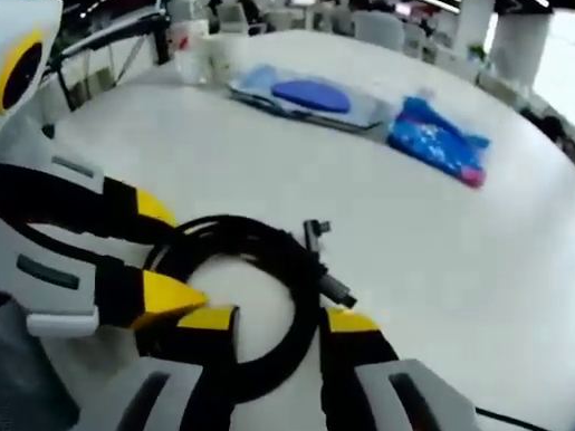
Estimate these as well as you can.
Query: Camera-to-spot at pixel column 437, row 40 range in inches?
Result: about 126.1 inches
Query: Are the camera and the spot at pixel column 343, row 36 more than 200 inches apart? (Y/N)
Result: N
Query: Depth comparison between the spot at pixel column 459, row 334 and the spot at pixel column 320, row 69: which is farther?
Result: the spot at pixel column 320, row 69
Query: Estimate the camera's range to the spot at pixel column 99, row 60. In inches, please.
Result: about 39.5 inches
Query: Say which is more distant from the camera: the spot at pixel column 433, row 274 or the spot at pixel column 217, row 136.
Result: the spot at pixel column 217, row 136
